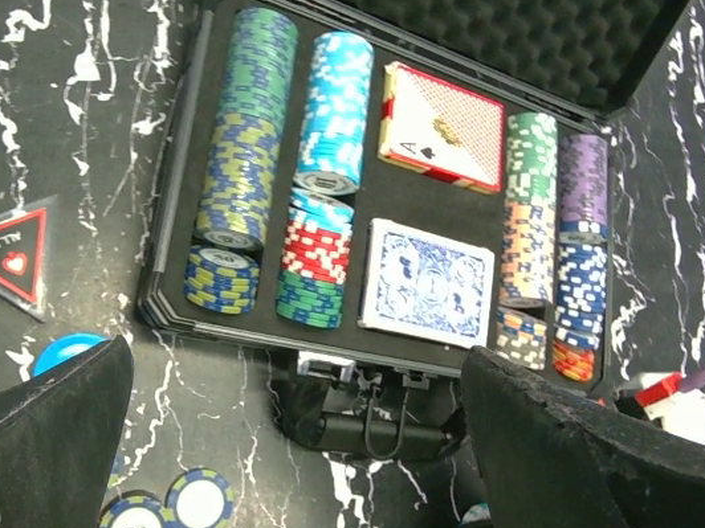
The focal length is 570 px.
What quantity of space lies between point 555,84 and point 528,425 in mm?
410

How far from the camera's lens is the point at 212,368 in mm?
344

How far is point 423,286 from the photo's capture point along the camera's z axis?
0.36m

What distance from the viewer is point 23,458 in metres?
0.09

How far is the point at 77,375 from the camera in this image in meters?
0.11

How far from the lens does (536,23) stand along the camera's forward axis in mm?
435

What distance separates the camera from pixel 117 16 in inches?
13.85

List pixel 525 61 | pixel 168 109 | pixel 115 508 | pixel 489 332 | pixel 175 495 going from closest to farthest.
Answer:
1. pixel 115 508
2. pixel 175 495
3. pixel 168 109
4. pixel 489 332
5. pixel 525 61

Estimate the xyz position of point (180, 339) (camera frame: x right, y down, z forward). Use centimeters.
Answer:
(-10.4, 4.6, 33.7)

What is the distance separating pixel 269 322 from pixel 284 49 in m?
0.15

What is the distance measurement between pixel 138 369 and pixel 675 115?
1.888 feet

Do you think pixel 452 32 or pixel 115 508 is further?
pixel 452 32

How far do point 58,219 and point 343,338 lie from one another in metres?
0.18

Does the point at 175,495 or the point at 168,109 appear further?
the point at 168,109

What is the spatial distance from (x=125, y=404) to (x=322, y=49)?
269 mm

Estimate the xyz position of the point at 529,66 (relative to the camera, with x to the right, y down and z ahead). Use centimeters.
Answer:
(13.1, -14.7, 44.6)

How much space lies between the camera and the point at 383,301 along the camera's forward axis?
1.116ft

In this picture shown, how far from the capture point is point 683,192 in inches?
23.49

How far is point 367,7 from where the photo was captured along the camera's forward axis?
0.39 meters

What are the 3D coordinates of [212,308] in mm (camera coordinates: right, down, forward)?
(-74, 24, 297)

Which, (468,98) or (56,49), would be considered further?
(468,98)

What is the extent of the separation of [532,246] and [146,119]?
26.2cm

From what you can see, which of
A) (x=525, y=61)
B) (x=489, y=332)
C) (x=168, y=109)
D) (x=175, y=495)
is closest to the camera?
(x=175, y=495)
